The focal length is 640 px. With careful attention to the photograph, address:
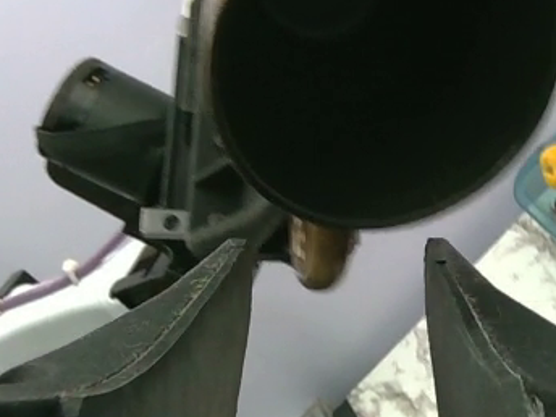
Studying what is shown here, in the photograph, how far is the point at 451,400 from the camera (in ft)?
0.34

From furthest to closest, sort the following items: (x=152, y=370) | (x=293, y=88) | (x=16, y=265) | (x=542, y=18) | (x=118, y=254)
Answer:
(x=16, y=265) > (x=118, y=254) > (x=293, y=88) > (x=542, y=18) > (x=152, y=370)

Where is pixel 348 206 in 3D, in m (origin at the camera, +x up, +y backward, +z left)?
(0.001, -0.124, -0.014)

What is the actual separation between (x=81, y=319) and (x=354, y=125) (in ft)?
1.04

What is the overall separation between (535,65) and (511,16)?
12mm

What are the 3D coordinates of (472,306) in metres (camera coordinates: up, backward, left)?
(-0.015, -0.097, -0.031)

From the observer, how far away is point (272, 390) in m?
0.92

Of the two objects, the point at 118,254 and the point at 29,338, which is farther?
the point at 29,338

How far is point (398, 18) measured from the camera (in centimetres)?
15.9

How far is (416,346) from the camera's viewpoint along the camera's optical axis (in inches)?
33.90

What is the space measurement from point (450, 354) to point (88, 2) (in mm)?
727

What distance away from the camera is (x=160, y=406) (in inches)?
3.39

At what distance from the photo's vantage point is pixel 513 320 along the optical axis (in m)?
0.09

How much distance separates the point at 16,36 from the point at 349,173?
2.288 feet

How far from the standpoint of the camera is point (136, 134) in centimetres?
30.5

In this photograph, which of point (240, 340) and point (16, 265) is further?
point (16, 265)

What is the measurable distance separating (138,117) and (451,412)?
0.24 metres

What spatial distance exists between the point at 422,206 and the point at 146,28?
0.69 metres

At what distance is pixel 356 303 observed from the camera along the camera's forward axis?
90.1cm

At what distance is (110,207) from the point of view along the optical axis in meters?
0.34

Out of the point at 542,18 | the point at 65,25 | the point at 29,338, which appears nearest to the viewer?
the point at 542,18

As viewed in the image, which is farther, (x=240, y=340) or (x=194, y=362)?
(x=240, y=340)

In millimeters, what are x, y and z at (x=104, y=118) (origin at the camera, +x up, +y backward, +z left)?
(42, -307, 80)
